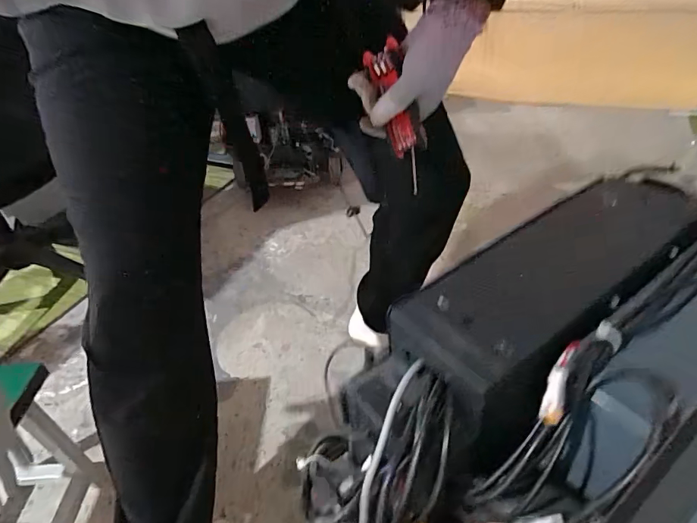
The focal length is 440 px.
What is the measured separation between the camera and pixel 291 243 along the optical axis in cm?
139.1

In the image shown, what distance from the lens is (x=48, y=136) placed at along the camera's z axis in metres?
0.488

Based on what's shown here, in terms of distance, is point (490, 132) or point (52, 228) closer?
point (52, 228)

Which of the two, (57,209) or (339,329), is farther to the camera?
(57,209)

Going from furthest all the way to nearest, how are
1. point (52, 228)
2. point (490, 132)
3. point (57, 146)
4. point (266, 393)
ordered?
point (490, 132) → point (52, 228) → point (266, 393) → point (57, 146)

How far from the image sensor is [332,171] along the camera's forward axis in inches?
59.17

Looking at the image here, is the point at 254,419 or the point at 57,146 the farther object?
the point at 254,419

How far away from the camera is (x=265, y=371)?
39.38 inches

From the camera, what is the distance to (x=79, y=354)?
108.6cm

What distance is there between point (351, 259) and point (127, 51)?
34.12 inches

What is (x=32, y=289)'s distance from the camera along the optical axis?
1.260m

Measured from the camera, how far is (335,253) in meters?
1.333

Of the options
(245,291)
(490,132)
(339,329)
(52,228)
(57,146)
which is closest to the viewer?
(57,146)

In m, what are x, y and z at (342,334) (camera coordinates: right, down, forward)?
(-0.016, 0.178, 1.063)

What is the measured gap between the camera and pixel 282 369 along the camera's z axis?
3.289ft

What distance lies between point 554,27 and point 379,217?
1.876 m

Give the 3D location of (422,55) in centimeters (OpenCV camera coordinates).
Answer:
(7.2, -20.1, 42.7)

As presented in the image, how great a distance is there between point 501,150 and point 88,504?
1891 mm

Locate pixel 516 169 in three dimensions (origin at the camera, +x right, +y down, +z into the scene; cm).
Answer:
(73.2, -40.2, 190.9)

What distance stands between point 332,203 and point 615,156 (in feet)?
4.153

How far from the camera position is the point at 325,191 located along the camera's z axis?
1.466m

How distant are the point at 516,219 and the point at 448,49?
4.926ft

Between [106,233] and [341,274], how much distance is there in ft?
2.622
